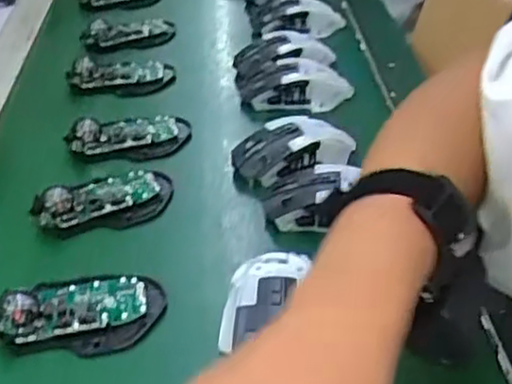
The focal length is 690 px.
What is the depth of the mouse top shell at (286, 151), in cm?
60.9
